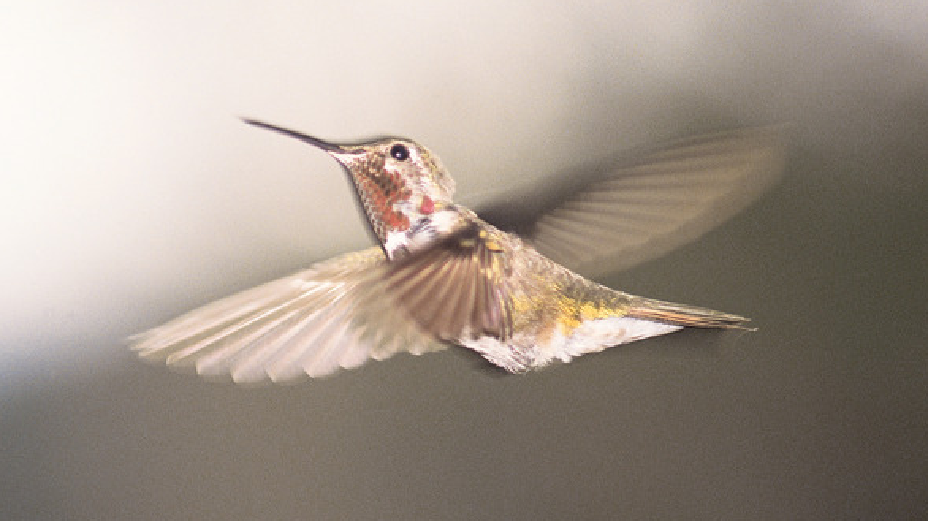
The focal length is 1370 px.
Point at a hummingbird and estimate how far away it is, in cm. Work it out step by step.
Position in the image: (477, 266)
Edges: (135, 347), (776, 171)
Apparent span = sqrt((776 - 135)^2 + (347 - 171)^2) = 665 px
True span ≈ 11.6 cm
Depth = focal length * true span / apparent span = 1370 * 11.6 / 665 = 23.9 cm
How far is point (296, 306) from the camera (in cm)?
23.8
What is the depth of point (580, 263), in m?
0.266
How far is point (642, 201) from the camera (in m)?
0.256
